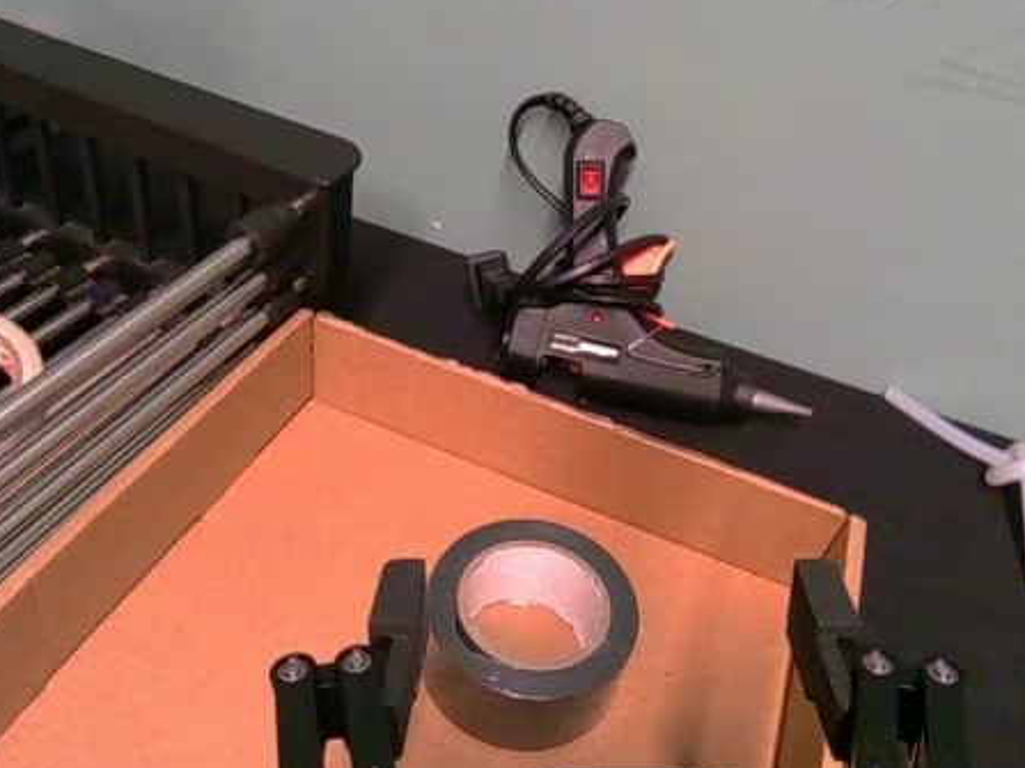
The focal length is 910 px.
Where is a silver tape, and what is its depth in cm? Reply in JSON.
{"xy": [514, 698], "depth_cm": 22.7}
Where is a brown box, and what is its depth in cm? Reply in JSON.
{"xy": [92, 714], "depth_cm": 23.2}
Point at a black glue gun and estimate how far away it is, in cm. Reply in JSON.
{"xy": [581, 308], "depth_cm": 35.1}
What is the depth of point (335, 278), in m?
0.326
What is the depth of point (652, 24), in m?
0.341
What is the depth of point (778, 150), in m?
0.349
